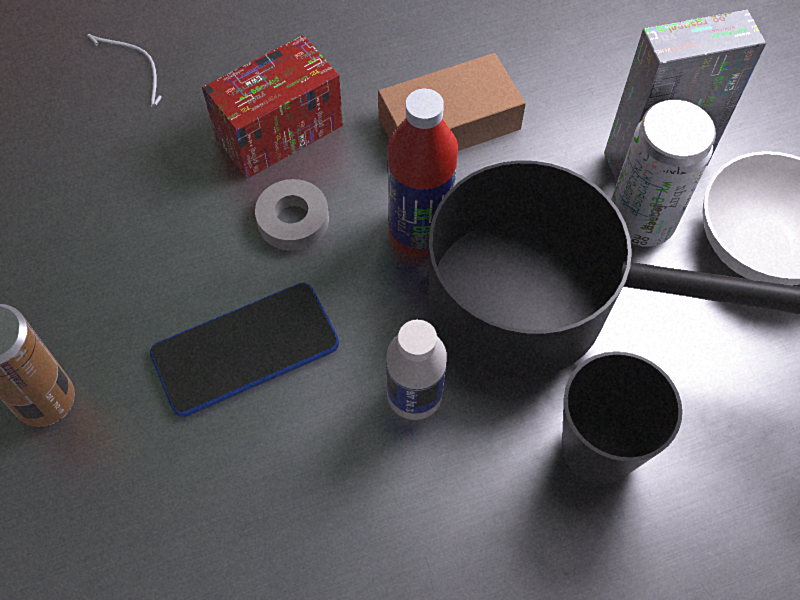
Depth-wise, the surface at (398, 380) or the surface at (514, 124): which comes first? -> The surface at (398, 380)
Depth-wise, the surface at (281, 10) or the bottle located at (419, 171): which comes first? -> The bottle located at (419, 171)
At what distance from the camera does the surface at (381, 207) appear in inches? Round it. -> 37 in
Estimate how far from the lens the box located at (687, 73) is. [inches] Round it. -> 33 in
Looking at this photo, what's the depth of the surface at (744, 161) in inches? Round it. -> 36 in
